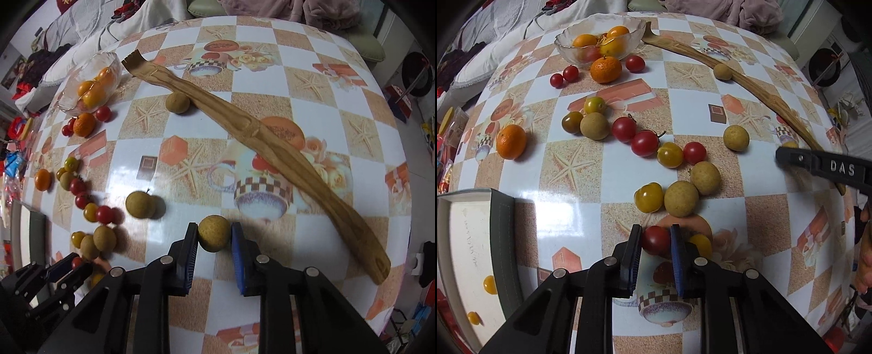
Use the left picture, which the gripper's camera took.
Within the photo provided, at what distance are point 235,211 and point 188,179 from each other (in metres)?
0.051

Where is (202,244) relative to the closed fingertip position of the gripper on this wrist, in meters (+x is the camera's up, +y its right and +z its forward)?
(-0.004, -0.009, -0.018)

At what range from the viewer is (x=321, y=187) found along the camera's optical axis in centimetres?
12.3

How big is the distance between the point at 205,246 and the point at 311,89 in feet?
0.684

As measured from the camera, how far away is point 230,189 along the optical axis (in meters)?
0.144

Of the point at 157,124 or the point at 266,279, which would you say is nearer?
the point at 266,279

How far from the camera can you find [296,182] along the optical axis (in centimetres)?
12.8

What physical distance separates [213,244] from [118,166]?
0.137 metres

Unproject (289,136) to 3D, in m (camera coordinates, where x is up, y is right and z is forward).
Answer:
(0.048, 0.074, 0.146)

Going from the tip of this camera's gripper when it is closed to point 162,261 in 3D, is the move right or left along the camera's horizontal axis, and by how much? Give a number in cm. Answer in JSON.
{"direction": "left", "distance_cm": 2.6}

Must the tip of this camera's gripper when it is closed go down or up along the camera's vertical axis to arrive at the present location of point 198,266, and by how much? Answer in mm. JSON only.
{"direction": "down", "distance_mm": 33}

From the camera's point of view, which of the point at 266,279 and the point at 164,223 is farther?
the point at 164,223

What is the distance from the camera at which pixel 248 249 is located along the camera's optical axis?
0.277ft

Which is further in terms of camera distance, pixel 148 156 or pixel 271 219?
pixel 148 156

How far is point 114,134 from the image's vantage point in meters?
0.178

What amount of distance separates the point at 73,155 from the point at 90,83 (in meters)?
0.129

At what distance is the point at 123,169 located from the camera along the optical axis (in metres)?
0.165

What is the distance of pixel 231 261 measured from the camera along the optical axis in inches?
5.14

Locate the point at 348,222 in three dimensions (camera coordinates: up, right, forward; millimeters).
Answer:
(-33, 121, 112)

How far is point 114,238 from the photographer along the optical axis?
13.9 centimetres

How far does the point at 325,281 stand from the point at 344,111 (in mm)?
196

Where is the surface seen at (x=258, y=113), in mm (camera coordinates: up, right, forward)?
(74, 46, 156)

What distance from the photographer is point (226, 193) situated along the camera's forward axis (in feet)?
0.471

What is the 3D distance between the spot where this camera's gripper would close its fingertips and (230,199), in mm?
31

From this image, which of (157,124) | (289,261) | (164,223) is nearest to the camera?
(289,261)

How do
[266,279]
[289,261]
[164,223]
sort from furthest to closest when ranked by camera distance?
[164,223] → [289,261] → [266,279]

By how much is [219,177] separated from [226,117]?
2.24 inches
